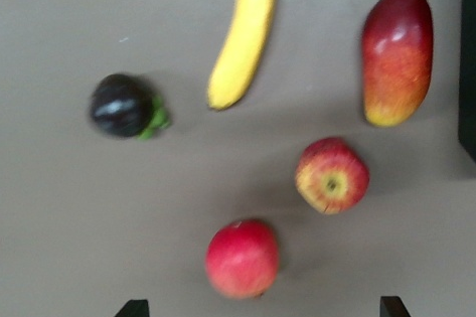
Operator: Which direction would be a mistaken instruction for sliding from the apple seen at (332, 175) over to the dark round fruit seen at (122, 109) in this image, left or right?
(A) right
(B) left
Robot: A
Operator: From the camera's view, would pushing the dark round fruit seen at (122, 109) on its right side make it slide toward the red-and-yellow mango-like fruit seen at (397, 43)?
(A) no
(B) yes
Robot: A
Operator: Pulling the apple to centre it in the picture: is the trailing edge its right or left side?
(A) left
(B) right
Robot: B
